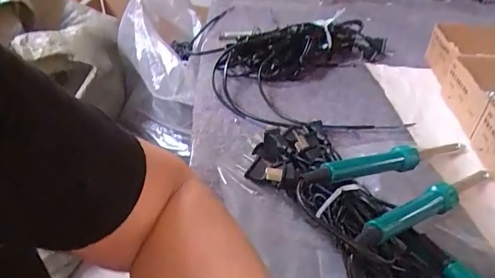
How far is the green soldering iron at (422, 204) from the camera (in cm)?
34.9
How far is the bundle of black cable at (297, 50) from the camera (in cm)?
57.5
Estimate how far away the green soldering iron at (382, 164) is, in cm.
38.4
